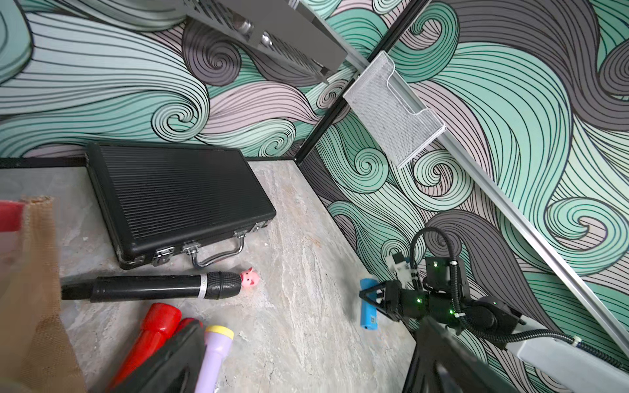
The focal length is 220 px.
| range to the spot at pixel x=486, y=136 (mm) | 568 |
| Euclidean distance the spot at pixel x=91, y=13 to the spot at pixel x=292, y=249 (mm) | 516 |
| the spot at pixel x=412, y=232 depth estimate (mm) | 711 |
